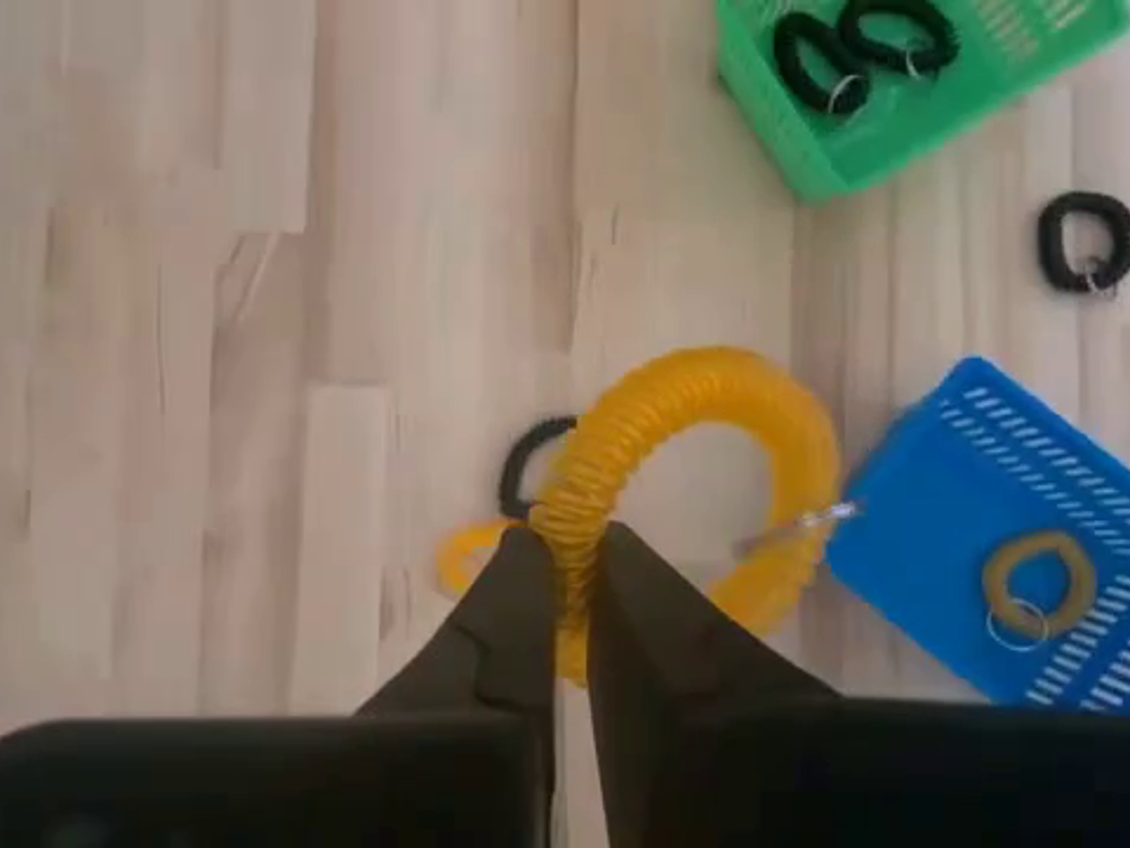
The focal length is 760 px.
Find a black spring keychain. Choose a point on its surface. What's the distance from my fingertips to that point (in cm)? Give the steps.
Where the fingertips would meet: pixel (559, 558), depth ≈ 10.9 cm
Black spring keychain: pixel (907, 60), depth ≈ 38.0 cm
Forward = object depth − fingertip depth = 38.0 − 10.9 = 27.1 cm
Right of the fingertips ≈ 20.3 cm
Down from the fingertips ≈ -20.4 cm
Total distance = √(forward² + right² + down²) = √(27.1² + 20.3² + (-20.4)²) = 39.5 cm
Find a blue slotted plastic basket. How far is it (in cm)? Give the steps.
Position in the image: (980, 474)
Edges: (951, 669), (1112, 457)
Apparent span = √((1112 − 951)² + (669 − 457)²) = 266 px
True span ≈ 12.0 cm
Distance from the camera = focal length × true span / apparent span = 760 × 12.0 / 266 = 34.3 cm
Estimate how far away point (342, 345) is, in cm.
39.5
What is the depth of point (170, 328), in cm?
39.8
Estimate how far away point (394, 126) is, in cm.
40.0
